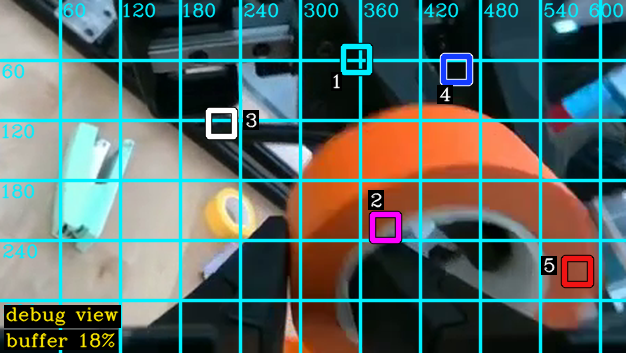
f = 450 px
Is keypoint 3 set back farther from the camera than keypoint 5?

Yes.

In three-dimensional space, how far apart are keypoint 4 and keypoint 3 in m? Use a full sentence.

The Euclidean distance from keypoint 4 to keypoint 3 measures 0.460 m.

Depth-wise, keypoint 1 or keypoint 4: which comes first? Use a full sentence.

Keypoint 1 and keypoint 4 differ in depth, and the closer of them is keypoint 1.

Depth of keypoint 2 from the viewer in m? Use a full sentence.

The range from the camera to keypoint 2 is 0.086 m.

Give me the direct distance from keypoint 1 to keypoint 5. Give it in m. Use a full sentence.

Taking depth into account, keypoint 1 and keypoint 5 are 0.072 m apart.

